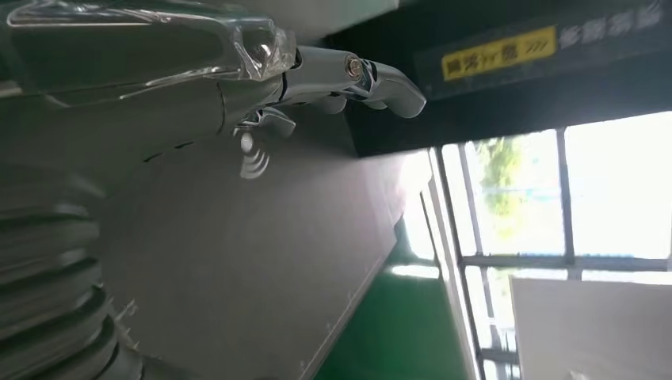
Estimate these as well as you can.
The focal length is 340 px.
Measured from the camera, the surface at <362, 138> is 39.5 centimetres away.
